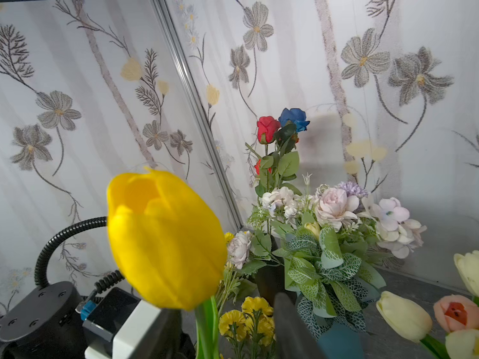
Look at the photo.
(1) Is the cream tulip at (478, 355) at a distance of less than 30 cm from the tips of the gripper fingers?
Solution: yes
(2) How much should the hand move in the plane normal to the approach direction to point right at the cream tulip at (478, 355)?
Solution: right 17.6 cm, down 7.7 cm
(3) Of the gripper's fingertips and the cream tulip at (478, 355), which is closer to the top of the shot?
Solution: the gripper's fingertips
